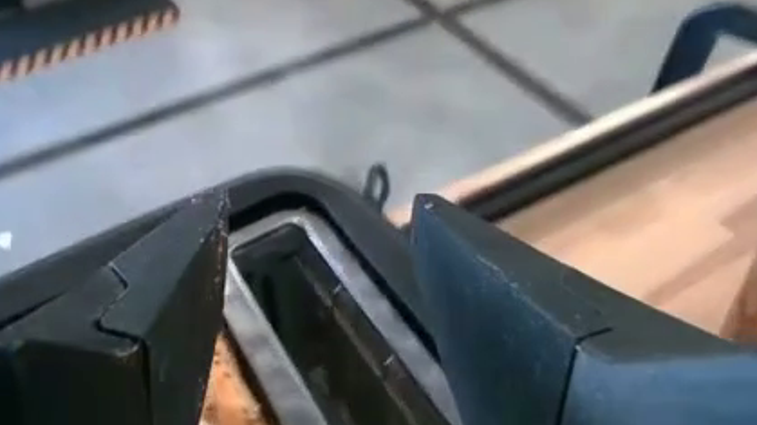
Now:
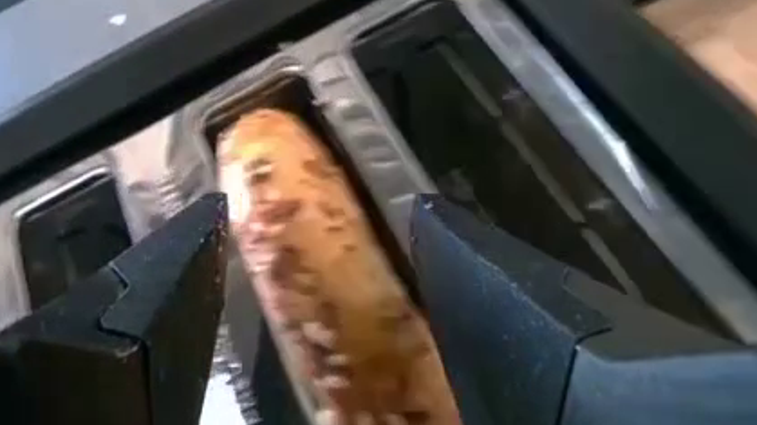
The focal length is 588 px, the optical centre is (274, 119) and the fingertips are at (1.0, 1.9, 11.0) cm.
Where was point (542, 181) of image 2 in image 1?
[378, 376]
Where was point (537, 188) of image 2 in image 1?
[376, 384]
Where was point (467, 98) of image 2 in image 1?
[314, 298]
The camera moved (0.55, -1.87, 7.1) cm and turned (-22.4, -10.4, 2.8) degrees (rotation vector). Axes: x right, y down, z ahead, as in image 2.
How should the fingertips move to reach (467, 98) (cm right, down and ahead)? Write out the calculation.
In image 1: (314, 298)
Lens distortion: small
Corrected for the turn = (314, 298) rotated by (22.4, 10.4, -2.8) degrees = (424, 59)
Shift in x = 424 − 467 = -43 px
Pixels from centre = 424 − 274 = 150 px
Depth = (focal length × move right − pixels from centre × move ahead) / shift = (588 × 0.55 − 150 × 7.1) / (-43) = (323.4 − 1065) / (-43) = -741.6 / (-43) = 17.2 cm
Right of the camera = (x − centre x) × depth / focal length = (467 − 274) × 17.2 / 588 = 5.6 cm
Down from the camera = (y − centre y) × depth / focal length = (98 − 119) × 17.2 / 588 = -0.6 cm
From the fingertips = (right, down, depth) − fingertips = (5.6, -0.6, 17.2) − (1.0, 1.9, 11.0) = (4.6, -2.5, 6.2) cm
Between the fingers? no
